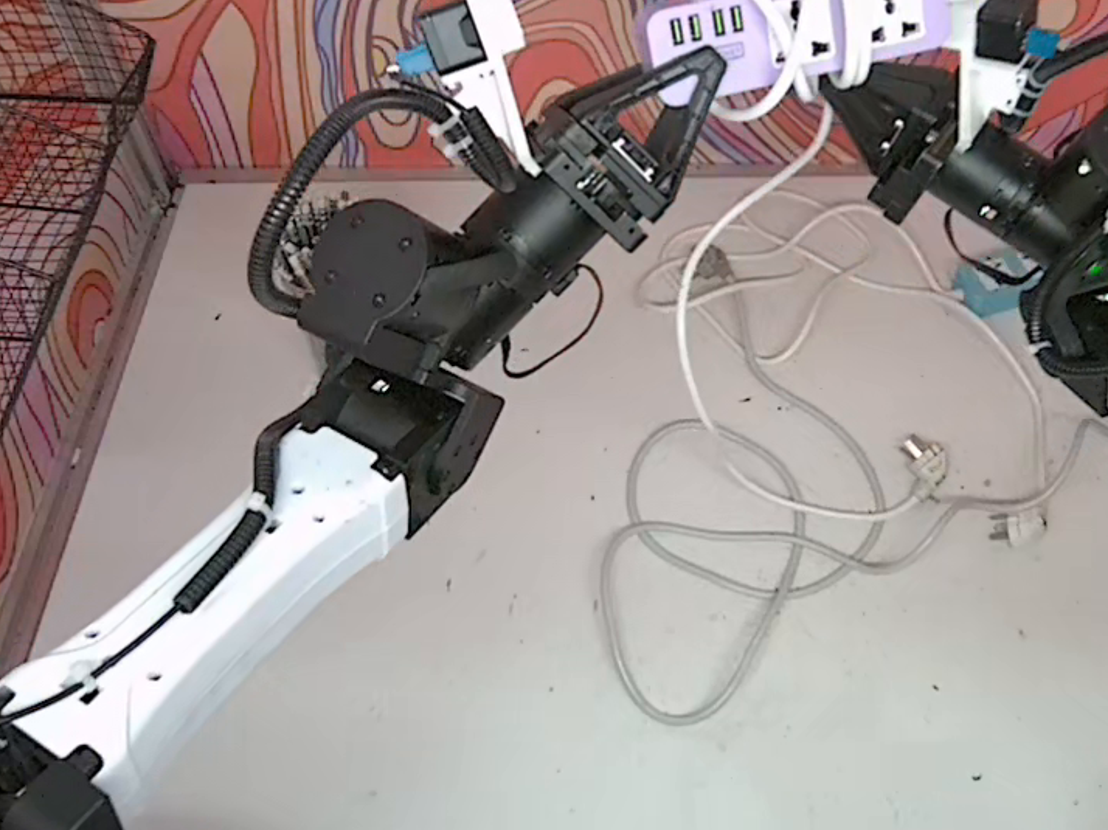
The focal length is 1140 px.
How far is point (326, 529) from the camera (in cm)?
50.8
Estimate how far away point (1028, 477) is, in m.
0.984
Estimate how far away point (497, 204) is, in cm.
57.3
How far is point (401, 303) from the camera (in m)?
0.492
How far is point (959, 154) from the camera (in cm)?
68.1
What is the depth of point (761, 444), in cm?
101.1
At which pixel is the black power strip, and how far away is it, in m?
(782, 449), 1.012 m
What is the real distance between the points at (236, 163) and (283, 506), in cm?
82.3
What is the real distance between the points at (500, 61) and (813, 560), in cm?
55.8
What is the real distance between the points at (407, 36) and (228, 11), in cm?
17.0
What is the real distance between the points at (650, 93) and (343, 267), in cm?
16.9
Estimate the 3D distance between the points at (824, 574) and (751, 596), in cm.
6.4
